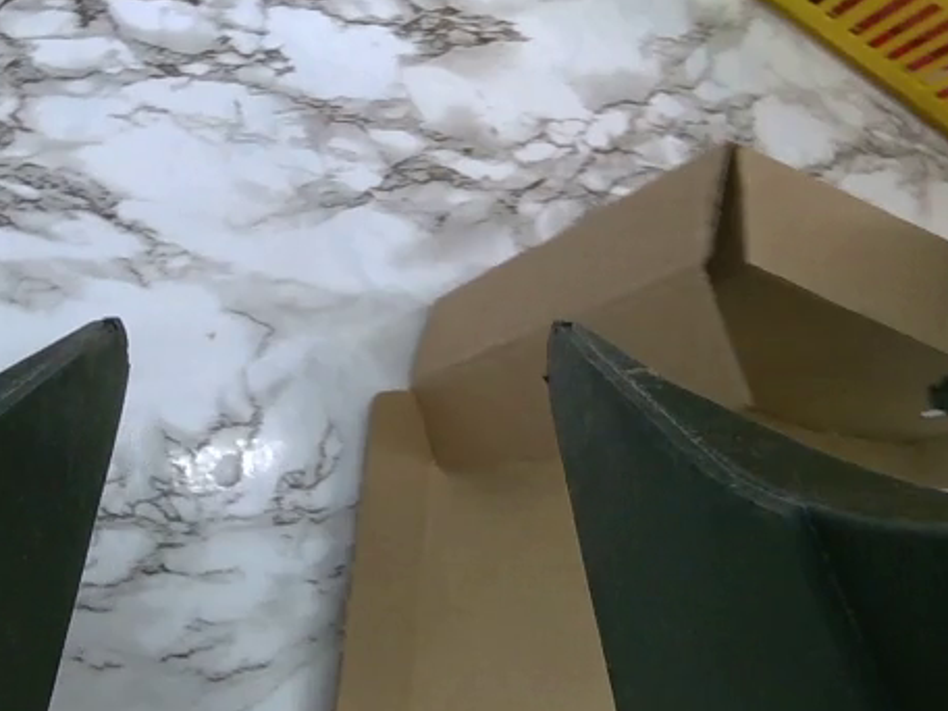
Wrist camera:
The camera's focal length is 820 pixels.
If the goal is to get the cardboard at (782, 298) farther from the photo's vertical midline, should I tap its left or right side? Left
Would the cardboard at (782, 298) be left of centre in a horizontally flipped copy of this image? Yes
